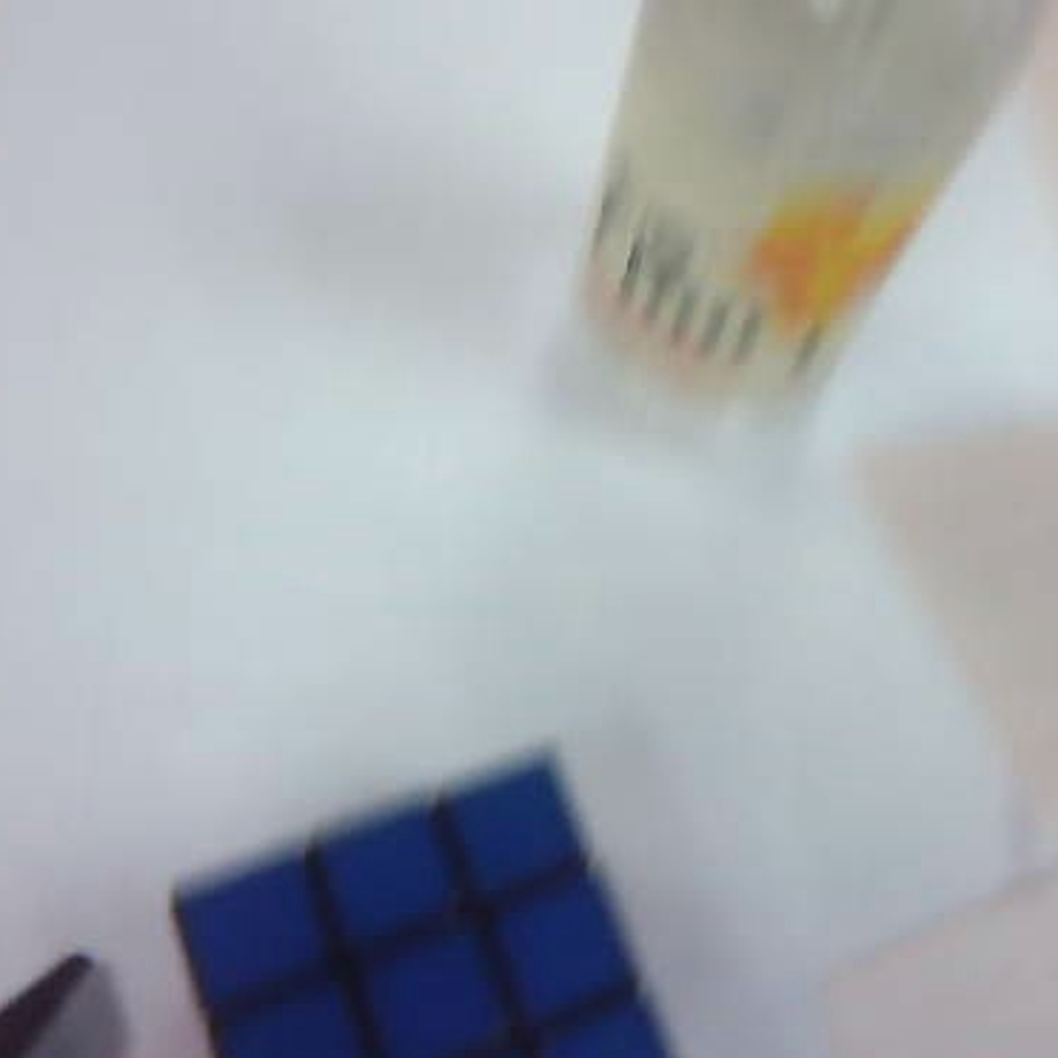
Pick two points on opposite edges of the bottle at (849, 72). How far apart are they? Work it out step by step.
Actual size ≈ 5.8 cm
Endpoints: (642, 22), (991, 107)
Size in pixels = √((991 - 642)² + (107 - 22)²) = 359 px
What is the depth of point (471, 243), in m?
0.309
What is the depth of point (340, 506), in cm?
27.1
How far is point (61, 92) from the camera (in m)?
0.299
